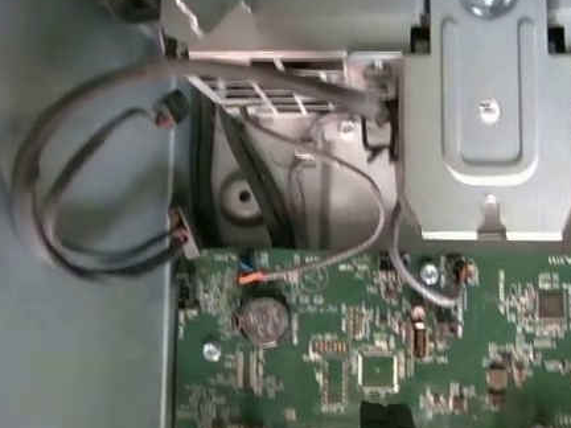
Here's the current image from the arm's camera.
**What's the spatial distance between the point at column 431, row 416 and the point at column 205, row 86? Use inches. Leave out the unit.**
6.5

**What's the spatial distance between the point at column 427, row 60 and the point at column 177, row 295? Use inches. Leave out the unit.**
5.8

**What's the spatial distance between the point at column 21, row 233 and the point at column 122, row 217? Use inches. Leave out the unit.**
2.1

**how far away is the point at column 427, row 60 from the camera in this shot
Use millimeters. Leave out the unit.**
145

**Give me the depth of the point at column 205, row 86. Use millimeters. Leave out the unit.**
196

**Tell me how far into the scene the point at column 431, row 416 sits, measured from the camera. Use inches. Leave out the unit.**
8.7

